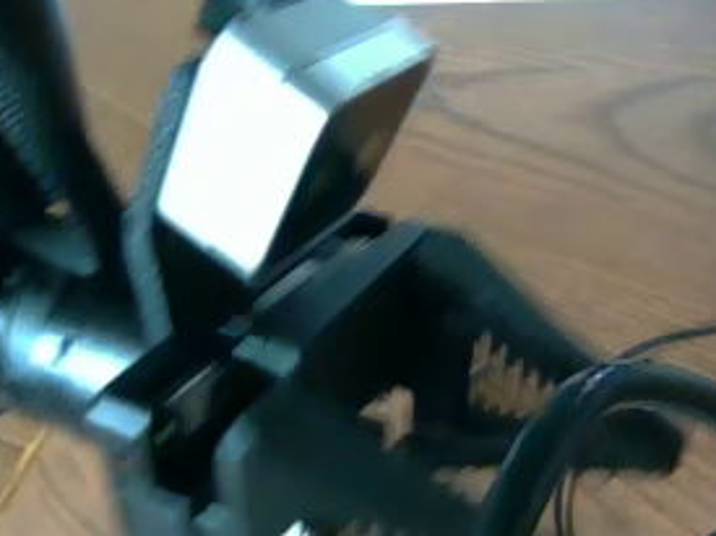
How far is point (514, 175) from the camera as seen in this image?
636 millimetres

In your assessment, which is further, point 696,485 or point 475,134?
point 475,134

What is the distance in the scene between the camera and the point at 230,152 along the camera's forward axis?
151 millimetres

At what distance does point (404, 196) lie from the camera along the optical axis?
71.9 centimetres

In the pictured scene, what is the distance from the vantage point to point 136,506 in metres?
0.16

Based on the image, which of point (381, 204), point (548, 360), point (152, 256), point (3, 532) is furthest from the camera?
point (3, 532)

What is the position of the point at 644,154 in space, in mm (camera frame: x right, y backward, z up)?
(190, -555, 74)

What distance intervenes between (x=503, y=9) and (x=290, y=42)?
644 millimetres

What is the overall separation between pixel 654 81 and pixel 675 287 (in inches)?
6.58

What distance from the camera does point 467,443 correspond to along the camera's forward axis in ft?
0.72

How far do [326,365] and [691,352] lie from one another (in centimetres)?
33.9

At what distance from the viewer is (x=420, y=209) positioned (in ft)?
2.27

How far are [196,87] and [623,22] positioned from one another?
0.55 m

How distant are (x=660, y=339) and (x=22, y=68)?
1.273 feet

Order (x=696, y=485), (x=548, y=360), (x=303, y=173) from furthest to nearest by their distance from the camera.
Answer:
1. (x=696, y=485)
2. (x=548, y=360)
3. (x=303, y=173)

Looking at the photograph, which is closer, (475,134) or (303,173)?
(303,173)

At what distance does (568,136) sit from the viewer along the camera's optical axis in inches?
24.16

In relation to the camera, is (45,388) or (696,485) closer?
(45,388)

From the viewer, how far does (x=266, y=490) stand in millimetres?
149

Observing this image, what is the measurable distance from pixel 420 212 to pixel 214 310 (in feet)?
1.69

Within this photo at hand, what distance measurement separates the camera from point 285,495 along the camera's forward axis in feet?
0.49

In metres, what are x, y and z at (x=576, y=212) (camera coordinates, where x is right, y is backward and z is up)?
(0.150, -0.574, 0.038)

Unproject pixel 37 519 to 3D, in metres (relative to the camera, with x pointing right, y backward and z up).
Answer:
(-0.341, -0.902, -0.269)
